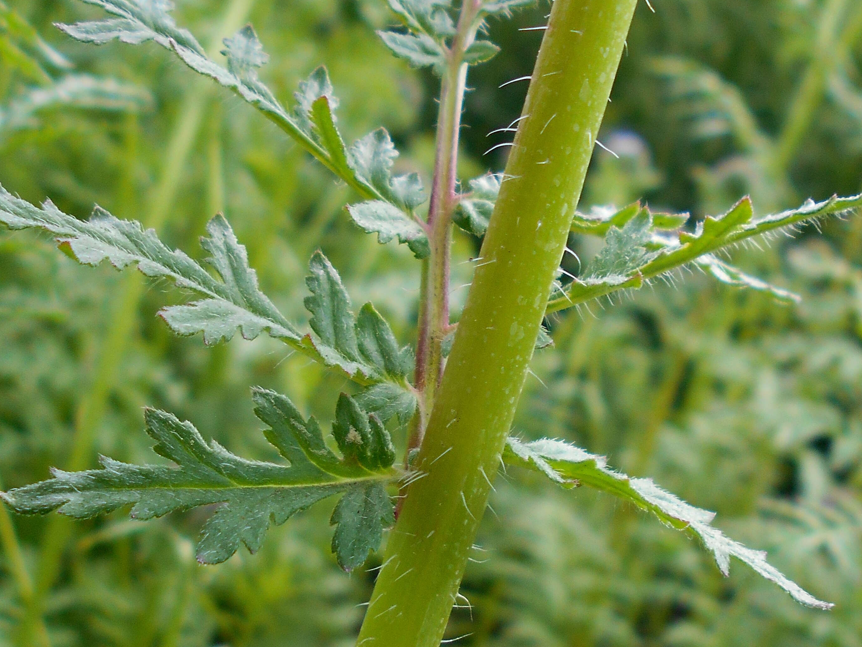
> How far off is the young leaf at x=237, y=483 from whoever took this picture?
A) 3.6in
B) 1.7in
C) 7.3in
A)
> Depth estimate for the spot at x=409, y=21, please.
A) 0.9in
B) 1.9in
C) 3.8in
C)
> depth from camera for the spot at x=203, y=482
A) 2.1in
B) 3.5in
C) 1.3in
B)
> Between the young leaf at x=237, y=483 and the small leaf segment at x=216, y=288, how far is it? (in inches)
0.6in
> Along the viewing direction, how far away is the small leaf segment at x=216, y=288?
A) 7.5in
B) 15.5in
C) 3.6in
C)
